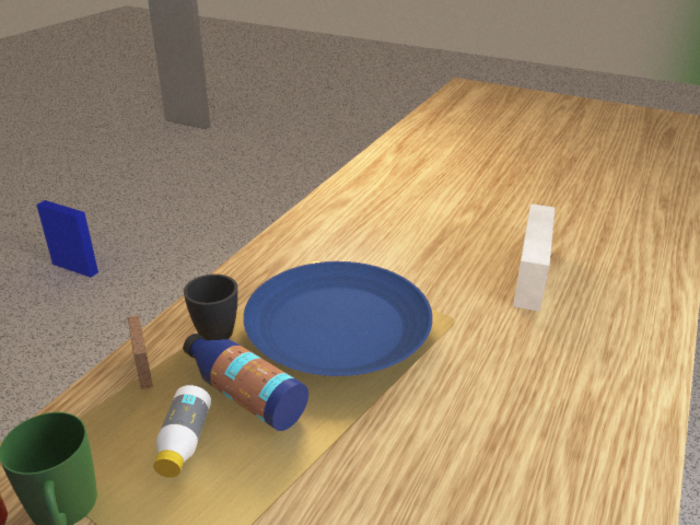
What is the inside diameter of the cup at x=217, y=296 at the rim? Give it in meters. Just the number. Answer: 0.066
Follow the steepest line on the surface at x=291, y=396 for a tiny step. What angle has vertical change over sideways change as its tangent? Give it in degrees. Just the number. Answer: 89
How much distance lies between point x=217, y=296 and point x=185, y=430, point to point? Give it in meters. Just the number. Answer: 0.257
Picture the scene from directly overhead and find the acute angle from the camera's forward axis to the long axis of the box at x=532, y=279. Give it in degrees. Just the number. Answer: 17
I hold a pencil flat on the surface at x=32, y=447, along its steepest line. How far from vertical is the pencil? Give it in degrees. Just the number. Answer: 3
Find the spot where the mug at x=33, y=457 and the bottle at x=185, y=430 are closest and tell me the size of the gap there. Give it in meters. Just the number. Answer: 0.060
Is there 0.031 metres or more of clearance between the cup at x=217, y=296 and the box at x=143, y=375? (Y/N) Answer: Y.
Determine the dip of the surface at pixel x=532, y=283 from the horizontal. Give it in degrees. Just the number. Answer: 90
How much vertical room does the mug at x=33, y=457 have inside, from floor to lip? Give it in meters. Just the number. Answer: 0.087
